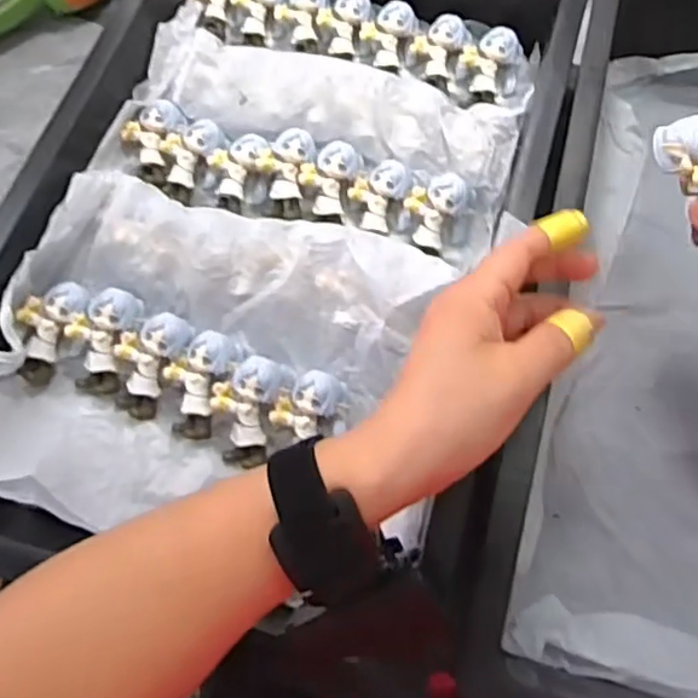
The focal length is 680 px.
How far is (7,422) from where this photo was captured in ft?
1.395

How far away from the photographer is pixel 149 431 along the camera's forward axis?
1.418ft

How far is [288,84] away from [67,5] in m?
0.236

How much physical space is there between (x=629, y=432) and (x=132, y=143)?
0.385 m

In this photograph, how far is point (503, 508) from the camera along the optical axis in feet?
1.136

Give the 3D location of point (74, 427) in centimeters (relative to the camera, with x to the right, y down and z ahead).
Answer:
(-15.9, 4.1, 42.1)

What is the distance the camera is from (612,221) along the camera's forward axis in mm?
463

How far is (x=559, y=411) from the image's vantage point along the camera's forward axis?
0.431 meters

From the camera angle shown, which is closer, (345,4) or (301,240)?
(301,240)

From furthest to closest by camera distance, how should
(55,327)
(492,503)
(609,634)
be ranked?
(55,327)
(609,634)
(492,503)

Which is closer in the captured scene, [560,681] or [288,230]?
[560,681]

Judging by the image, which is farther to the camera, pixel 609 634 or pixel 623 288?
pixel 623 288

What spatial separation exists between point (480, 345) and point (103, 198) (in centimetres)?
29.5

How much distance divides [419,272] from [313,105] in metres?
0.152

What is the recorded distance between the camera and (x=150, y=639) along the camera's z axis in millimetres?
295

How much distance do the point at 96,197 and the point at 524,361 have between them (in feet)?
1.023

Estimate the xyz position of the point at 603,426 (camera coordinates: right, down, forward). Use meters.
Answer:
(0.158, 0.044, 0.428)

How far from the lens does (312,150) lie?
44.7 cm

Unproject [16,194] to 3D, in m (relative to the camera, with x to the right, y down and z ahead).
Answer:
(-0.206, -0.100, 0.424)

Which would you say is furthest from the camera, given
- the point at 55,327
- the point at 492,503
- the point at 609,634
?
the point at 55,327

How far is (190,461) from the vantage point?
16.85 inches

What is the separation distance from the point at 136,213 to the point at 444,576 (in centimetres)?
28.8

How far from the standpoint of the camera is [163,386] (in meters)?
0.443
